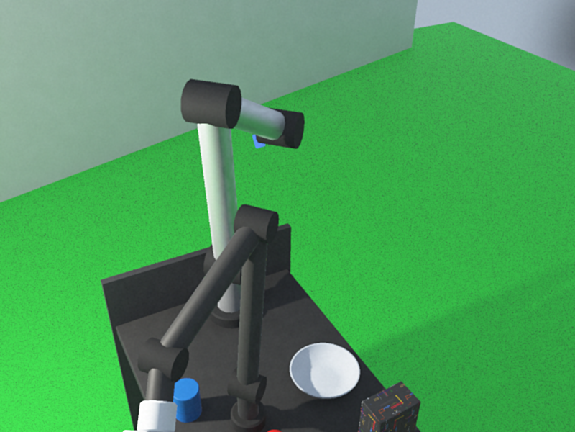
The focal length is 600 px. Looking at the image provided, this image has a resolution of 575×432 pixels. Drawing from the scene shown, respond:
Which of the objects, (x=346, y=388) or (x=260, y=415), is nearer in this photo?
(x=260, y=415)

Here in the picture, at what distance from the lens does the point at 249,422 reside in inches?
50.54

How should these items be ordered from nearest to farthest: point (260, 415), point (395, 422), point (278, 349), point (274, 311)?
point (395, 422), point (260, 415), point (278, 349), point (274, 311)

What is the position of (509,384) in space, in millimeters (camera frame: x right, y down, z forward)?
(938, 713, 2517)

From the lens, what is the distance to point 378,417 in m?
1.15

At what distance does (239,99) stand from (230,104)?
0.167 ft

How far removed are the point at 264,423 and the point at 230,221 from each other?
1.496 ft

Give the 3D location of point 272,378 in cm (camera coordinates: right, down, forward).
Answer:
(-3.7, 38.8, 142.6)

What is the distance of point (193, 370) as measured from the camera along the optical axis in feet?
4.74

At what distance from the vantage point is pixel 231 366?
1.46 m

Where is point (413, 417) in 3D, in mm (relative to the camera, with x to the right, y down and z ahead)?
(253, 403, 1194)

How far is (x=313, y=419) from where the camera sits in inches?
52.46

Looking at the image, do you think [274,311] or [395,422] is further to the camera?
[274,311]

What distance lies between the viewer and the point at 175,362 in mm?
979

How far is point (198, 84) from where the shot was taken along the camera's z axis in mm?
1195

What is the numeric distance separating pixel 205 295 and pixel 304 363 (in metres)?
0.51

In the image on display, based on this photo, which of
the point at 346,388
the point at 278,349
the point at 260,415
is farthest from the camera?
the point at 278,349

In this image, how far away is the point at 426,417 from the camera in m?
2.38

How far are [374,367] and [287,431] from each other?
4.420ft

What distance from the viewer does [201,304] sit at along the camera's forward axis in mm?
1019

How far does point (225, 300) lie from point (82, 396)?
1.25 meters

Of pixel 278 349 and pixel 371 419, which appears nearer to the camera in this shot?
pixel 371 419

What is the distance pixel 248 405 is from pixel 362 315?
165.1cm
